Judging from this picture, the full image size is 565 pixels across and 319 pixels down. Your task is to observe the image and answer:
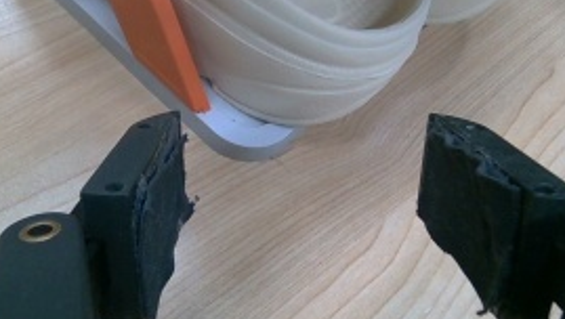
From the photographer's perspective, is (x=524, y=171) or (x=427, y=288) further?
(x=427, y=288)

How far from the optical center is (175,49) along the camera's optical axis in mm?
160

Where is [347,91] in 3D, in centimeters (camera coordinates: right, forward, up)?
(2.3, 16.5, 2.5)

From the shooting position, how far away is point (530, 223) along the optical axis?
0.074 m

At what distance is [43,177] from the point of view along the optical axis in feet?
0.532

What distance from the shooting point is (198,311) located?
156 millimetres

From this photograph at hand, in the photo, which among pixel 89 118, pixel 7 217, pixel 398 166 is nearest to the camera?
pixel 7 217

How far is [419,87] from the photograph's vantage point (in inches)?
9.08

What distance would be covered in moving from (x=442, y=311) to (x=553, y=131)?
123 millimetres

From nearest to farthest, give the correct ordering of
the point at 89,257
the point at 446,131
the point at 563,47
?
the point at 89,257 < the point at 446,131 < the point at 563,47

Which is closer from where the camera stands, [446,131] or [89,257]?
[89,257]

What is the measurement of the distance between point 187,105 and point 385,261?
99mm

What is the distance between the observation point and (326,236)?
0.595 feet

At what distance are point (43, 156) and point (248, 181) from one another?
7.9 centimetres

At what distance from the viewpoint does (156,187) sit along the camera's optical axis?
0.081 m

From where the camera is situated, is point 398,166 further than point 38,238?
Yes

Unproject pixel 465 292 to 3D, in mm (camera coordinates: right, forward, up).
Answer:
(72, 186, -53)

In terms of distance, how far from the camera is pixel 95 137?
0.175 m

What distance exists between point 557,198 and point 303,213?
0.117 meters

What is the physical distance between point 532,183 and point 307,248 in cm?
11.0

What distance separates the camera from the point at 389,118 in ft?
0.712

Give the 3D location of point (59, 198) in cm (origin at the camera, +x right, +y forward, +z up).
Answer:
(-8.0, 16.1, -1.4)

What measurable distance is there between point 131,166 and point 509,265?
66 mm
